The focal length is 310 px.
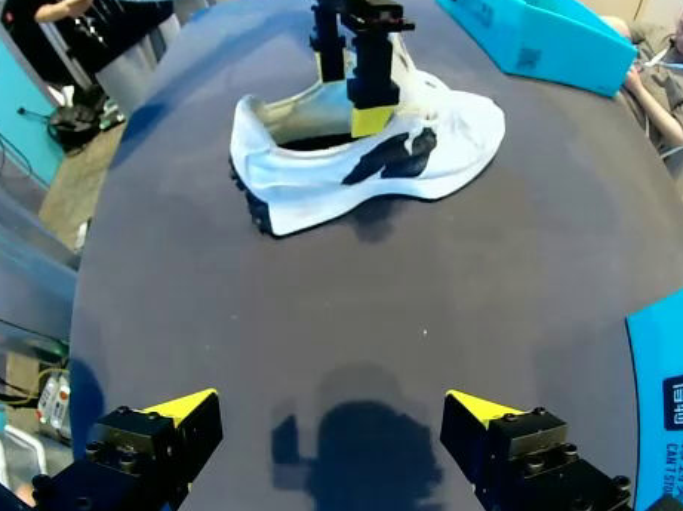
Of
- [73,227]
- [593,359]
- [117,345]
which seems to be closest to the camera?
[593,359]

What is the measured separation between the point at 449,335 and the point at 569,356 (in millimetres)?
130

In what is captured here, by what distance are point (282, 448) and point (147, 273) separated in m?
0.23

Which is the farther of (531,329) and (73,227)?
(73,227)

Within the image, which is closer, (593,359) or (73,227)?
(593,359)

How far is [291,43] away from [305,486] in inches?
24.92

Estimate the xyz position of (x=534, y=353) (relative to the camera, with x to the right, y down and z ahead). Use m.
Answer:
(0.175, 0.084, 0.232)

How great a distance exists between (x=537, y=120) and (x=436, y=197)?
9.49 inches

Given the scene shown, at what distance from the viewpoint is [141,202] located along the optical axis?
13.13 inches

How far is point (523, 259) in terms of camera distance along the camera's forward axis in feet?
0.89

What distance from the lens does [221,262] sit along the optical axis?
0.29m

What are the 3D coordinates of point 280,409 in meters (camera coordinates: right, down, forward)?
(-0.049, 0.125, 0.229)

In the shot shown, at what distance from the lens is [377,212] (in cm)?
30.0

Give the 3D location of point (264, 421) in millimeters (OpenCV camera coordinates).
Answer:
(-63, 136, 225)

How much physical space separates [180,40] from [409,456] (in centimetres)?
89.9

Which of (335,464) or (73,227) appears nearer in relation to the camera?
(335,464)

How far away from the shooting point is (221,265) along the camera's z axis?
287 mm

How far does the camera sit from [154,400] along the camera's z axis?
9.19 inches

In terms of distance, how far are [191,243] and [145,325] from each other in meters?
0.10

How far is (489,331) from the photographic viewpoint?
0.24 meters

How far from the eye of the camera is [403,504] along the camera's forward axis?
0.619 ft

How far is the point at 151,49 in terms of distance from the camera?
0.78 m

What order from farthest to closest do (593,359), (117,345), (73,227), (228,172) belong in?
(73,227) → (228,172) → (117,345) → (593,359)
